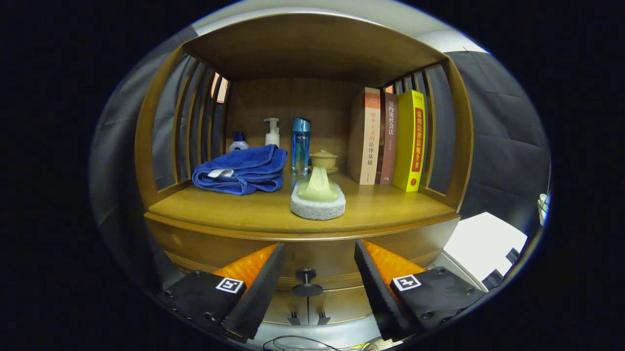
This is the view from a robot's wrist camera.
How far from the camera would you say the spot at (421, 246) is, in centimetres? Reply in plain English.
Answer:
Roughly 19.5 cm.
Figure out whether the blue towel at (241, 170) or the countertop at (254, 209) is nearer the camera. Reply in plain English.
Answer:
Closer: the countertop
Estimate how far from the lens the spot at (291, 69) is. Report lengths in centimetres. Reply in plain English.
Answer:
Estimated at 37.1 cm.
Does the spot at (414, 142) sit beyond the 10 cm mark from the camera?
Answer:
yes
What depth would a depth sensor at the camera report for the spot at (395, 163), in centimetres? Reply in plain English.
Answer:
Somewhere near 37.0 cm.
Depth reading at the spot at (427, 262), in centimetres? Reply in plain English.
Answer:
Looks like 21.0 cm.
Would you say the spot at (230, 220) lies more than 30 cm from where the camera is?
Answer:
no
